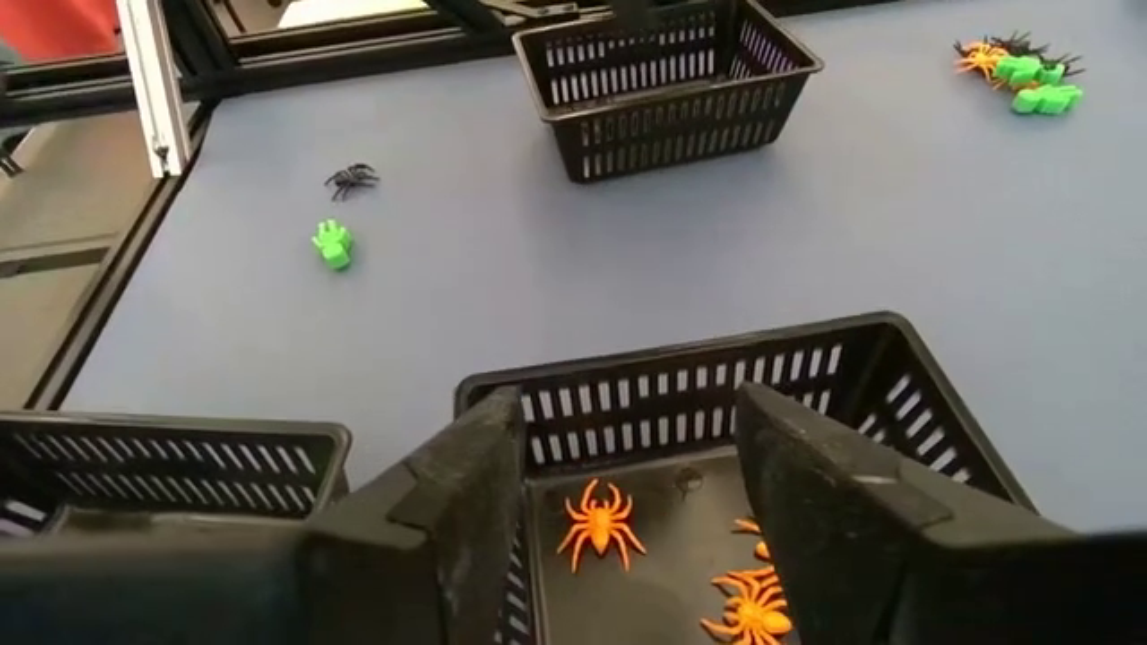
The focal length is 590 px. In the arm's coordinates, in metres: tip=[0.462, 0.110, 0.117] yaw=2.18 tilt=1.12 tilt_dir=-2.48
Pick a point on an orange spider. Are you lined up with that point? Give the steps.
Orange spider: pixel (599, 527)
Where the gripper would land, going straight down: (643, 616)
Offset right in the picture ~ -0.014 m
Offset up in the picture ~ 0.029 m
Picture right, in the arm's axes = (cos(yaw), sin(yaw)) = (cos(2.18), sin(2.18)) = (-0.572, 0.820)
Picture up, in the arm's axes = (-sin(yaw), cos(yaw)) = (-0.820, -0.572)
Move = offset right * picture right + offset up * picture up = -0.014 * (-0.572, 0.820) + 0.029 * (-0.820, -0.572) = (-0.016, -0.028) m
Target = tip + move = (0.462, 0.110) + (-0.016, -0.028) = (0.446, 0.082) m
Length of the move = sqrt((-0.016)**2 + (-0.028)**2) = 0.032 m
Lined up (within 0.02 m)? 0.032 >= 0.02, so no
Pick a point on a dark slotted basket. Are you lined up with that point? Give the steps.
Dark slotted basket: pixel (667, 95)
Where the gripper would land, going straight down: (643, 616)
Offset right in the picture ~ 0.033 m
Offset up in the picture ~ 0.231 m
Picture right, in the arm's axes = (cos(yaw), sin(yaw)) = (cos(2.18), sin(2.18)) = (-0.572, 0.820)
Picture up, in the arm's axes = (-sin(yaw), cos(yaw)) = (-0.820, -0.572)
Move = offset right * picture right + offset up * picture up = 0.033 * (-0.572, 0.820) + 0.231 * (-0.820, -0.572) = (-0.208, -0.105) m
Target = tip + move = (0.462, 0.110) + (-0.208, -0.105) = (0.254, 0.005) m
Length of the move = sqrt((-0.208)**2 + (-0.105)**2) = 0.233 m
Lined up (within 0.02 m)? 0.233 >= 0.02, so no
